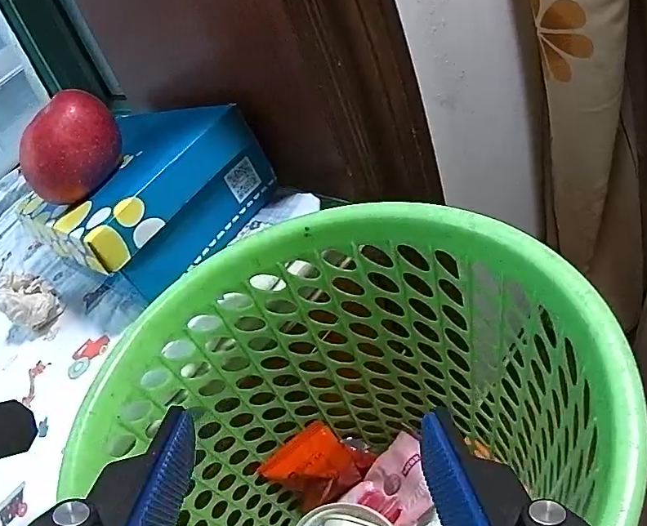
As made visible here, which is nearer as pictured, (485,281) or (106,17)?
(485,281)

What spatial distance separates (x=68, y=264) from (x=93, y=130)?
0.662 feet

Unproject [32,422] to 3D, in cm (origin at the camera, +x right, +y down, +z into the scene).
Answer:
(-10.0, 5.4, 14.6)

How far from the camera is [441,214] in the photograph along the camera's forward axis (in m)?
0.266

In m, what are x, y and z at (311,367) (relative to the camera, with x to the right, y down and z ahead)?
(-0.008, 0.075, 0.359)

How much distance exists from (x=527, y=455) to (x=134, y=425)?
24.9 cm

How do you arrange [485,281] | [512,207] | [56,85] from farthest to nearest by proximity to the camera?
[56,85] → [512,207] → [485,281]

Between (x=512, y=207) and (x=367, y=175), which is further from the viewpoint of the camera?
(x=512, y=207)

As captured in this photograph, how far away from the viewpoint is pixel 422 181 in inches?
16.13

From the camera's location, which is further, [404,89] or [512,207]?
[512,207]

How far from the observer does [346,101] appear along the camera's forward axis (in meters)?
0.334

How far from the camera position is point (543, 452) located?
262 millimetres

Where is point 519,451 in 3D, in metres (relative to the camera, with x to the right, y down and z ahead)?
(0.134, 0.125, 0.305)

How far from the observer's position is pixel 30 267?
53.0cm

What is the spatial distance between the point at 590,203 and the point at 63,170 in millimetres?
620

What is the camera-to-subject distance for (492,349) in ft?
0.943

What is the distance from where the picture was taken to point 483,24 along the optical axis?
47.8cm

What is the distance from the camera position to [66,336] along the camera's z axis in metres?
0.398

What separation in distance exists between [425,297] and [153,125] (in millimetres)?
285

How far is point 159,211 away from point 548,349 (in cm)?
26.3

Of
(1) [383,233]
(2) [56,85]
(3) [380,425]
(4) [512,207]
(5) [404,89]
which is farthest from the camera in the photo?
(2) [56,85]

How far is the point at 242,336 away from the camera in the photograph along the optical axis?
32.0cm

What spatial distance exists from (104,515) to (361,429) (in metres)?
0.346
